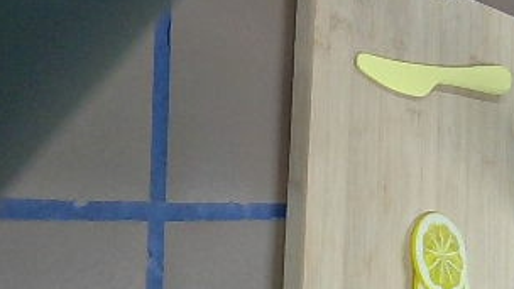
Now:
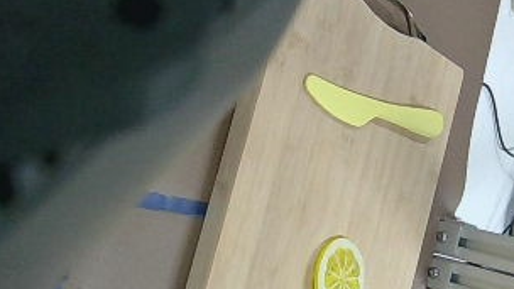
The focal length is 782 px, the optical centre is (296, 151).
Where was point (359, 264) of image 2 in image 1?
[456, 237]
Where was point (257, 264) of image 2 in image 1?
[350, 255]
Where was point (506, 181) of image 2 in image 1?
out of view
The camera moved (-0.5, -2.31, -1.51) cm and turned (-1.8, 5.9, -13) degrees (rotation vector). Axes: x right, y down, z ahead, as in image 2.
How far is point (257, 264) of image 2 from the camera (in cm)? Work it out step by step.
Same point in image 1: (350, 255)
Lens distortion: small
Corrected for the turn = (350, 255) rotated by (1.8, -5.9, 13) degrees = (248, 231)
Shift in y = 231 - 264 = -33 px
Pixels from centre = 231 - 151 = 80 px
Depth = (focal length * move down - pixels from centre * move ahead) / shift = (782 * (-2.31) - 80 * (-1.51)) / (-33) = (-1806.42 - (-120.8)) / (-33) = -1685.62 / (-33) = 51.1 cm
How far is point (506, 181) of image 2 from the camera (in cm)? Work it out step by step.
Same point in image 1: out of view, so can't triangulate
Depth ≈ 103.3 cm
